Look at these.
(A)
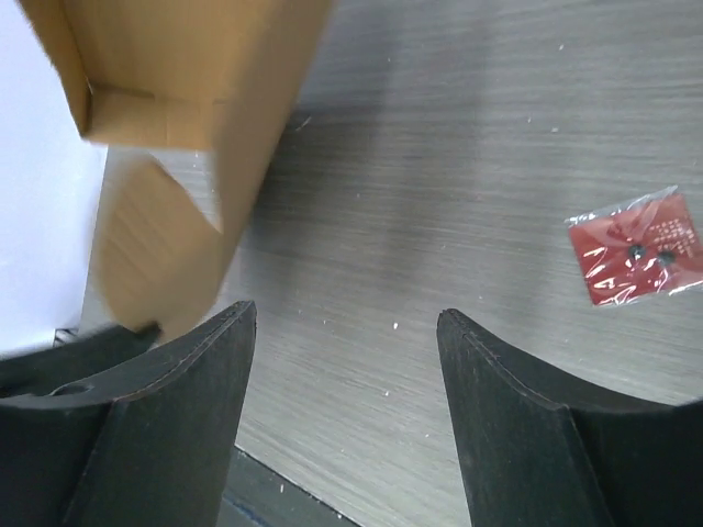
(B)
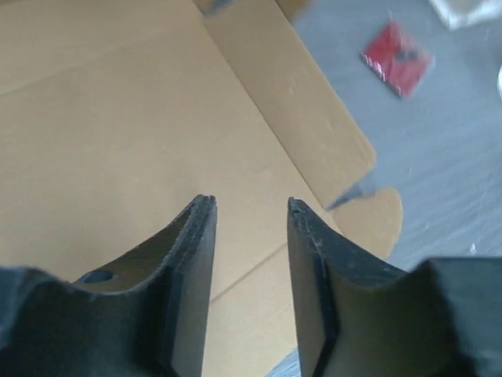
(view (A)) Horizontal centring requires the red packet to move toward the left.
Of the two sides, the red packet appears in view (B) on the right.
